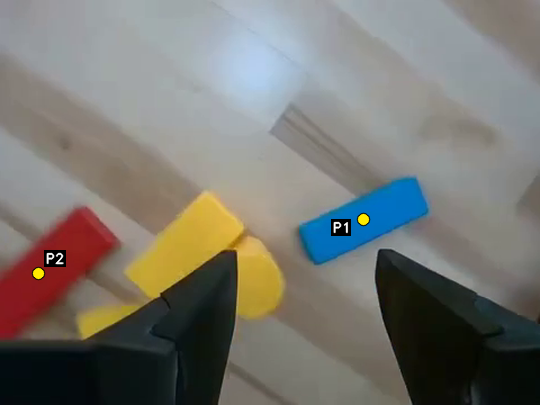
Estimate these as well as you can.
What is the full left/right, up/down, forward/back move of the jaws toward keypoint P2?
13.8 cm left, 4.9 cm down and 7.5 cm forward to get there.
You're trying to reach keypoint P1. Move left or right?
Should be right.
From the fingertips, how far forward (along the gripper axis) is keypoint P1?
9.9 cm more.
